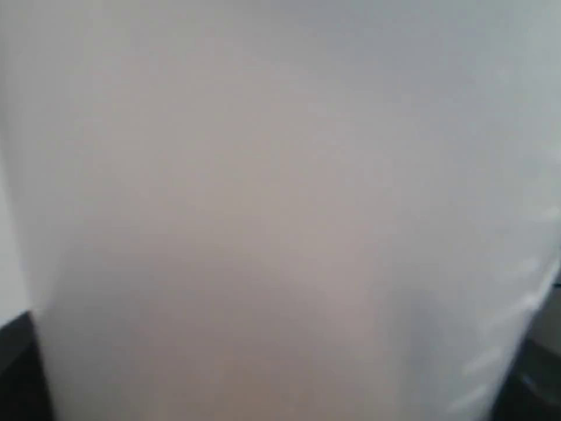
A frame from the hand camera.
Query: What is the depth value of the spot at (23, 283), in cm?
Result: 26.3
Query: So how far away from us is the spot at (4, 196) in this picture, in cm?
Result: 27.2
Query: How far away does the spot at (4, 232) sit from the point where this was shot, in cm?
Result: 26.6
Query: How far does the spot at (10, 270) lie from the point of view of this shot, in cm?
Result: 26.1
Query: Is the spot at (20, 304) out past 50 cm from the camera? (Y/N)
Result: N
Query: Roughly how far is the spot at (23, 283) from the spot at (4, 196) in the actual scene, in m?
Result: 0.048
